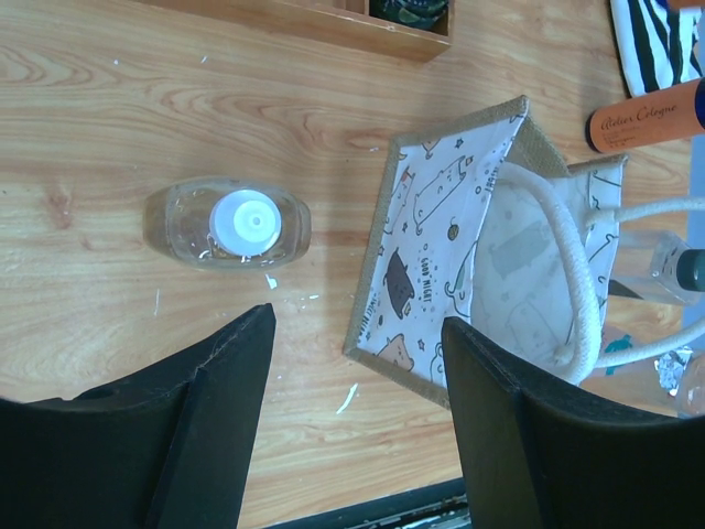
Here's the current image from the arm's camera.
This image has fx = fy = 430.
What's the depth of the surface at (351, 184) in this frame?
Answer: About 409 millimeters
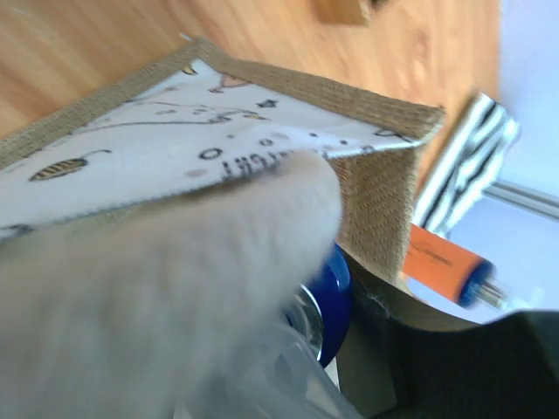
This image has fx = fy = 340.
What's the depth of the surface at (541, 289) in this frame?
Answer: About 551 millimeters
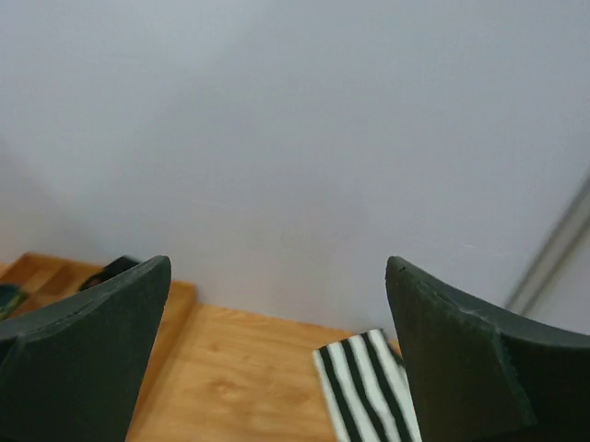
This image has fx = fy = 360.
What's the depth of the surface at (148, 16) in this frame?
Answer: About 394 millimeters
